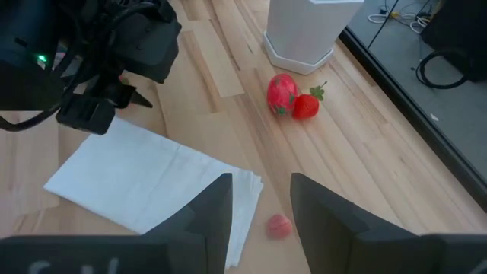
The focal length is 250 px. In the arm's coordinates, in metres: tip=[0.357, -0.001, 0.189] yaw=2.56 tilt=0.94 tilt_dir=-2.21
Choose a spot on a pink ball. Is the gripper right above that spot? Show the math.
Pink ball: at (279, 227)
Spot straight below the gripper: (238, 251)
Error right in the picture ≈ 0.046 m
Error up in the picture ≈ 0.024 m
Picture right, in the arm's axes = (cos(yaw), sin(yaw)) = (cos(2.56), sin(2.56)) = (-0.836, 0.549)
Picture up, in the arm's axes = (-sin(yaw), cos(yaw)) = (-0.549, -0.836)
Move = error right × picture right + error up × picture up = 0.046 × (-0.836, 0.549) + 0.024 × (-0.549, -0.836) = (-0.052, 0.005) m
Goal = tip + move = (0.357, -0.001) + (-0.052, 0.005) = (0.305, 0.004) m
Distance to move = √((-0.052)² + 0.005²) = 0.052 m
Lined up (within 0.02 m)? 0.052 ≥ 0.02, so no
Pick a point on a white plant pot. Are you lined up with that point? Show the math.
White plant pot: at (307, 22)
Spot straight below the gripper: (238, 251)
Error right in the picture ≈ 0.091 m
Error up in the picture ≈ 0.293 m
Picture right, in the arm's axes = (cos(yaw), sin(yaw)) = (cos(2.56), sin(2.56)) = (-0.836, 0.549)
Picture up, in the arm's axes = (-sin(yaw), cos(yaw)) = (-0.549, -0.836)
Move = error right × picture right + error up × picture up = 0.091 × (-0.836, 0.549) + 0.293 × (-0.549, -0.836) = (-0.237, -0.195) m
Goal = tip + move = (0.357, -0.001) + (-0.237, -0.195) = (0.120, -0.196) m
Distance to move = √((-0.237)² + (-0.195)²) = 0.307 m
Lined up (within 0.02 m)? 0.307 ≥ 0.02, so no
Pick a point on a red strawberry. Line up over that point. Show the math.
Red strawberry: at (283, 87)
Spot straight below the gripper: (238, 251)
Error right in the picture ≈ 0.062 m
Error up in the picture ≈ 0.218 m
Picture right, in the arm's axes = (cos(yaw), sin(yaw)) = (cos(2.56), sin(2.56)) = (-0.836, 0.549)
Picture up, in the arm's axes = (-sin(yaw), cos(yaw)) = (-0.549, -0.836)
Move = error right × picture right + error up × picture up = 0.062 × (-0.836, 0.549) + 0.218 × (-0.549, -0.836) = (-0.172, -0.148) m
Goal = tip + move = (0.357, -0.001) + (-0.172, -0.148) = (0.185, -0.149) m
Distance to move = √((-0.172)² + (-0.148)²) = 0.227 m
Lined up to begin with (within 0.02 m)? 0.227 ≥ 0.02, so no
